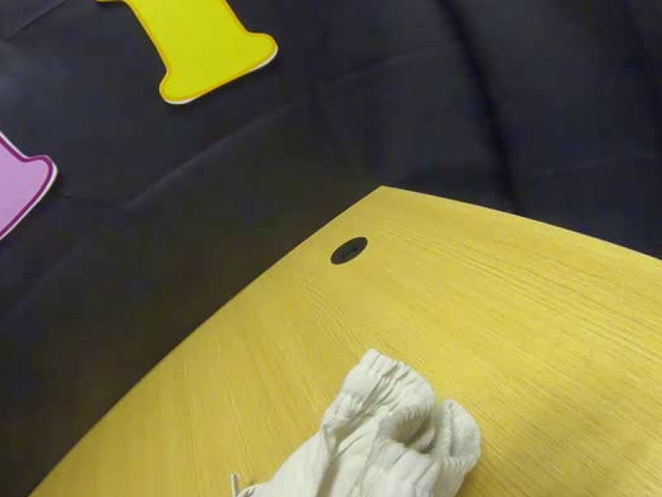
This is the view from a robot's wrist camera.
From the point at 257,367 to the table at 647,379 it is 36.3 centimeters.
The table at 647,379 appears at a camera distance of 15.8 centimeters.
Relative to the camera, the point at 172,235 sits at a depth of 52.7 centimeters.
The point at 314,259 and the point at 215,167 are 19.9 centimeters apart.
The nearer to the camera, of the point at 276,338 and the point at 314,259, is the point at 276,338.
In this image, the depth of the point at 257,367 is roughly 40.8 centimeters.
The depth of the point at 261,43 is 47.2 centimeters.
